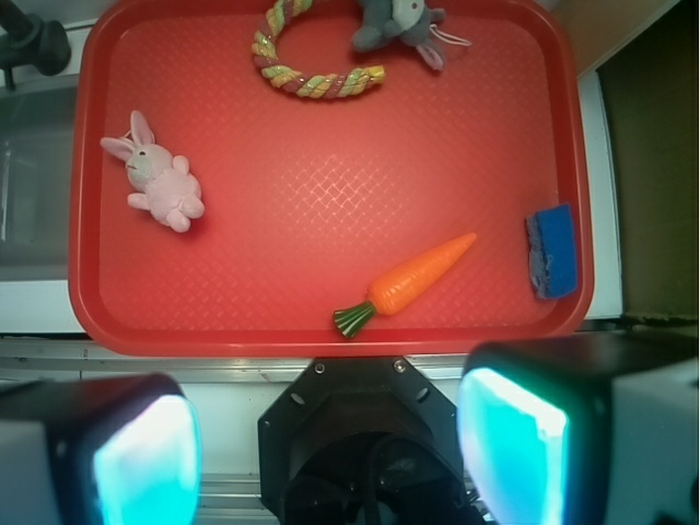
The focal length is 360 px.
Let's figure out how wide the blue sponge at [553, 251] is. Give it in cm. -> about 3.3 cm
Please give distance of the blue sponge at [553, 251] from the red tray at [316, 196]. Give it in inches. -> about 7.2 in
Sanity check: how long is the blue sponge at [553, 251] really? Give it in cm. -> about 6.7 cm
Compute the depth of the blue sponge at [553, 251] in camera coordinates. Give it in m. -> about 0.262 m
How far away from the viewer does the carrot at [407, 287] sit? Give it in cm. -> about 26.3 cm
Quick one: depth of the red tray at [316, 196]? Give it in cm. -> about 28.0 cm
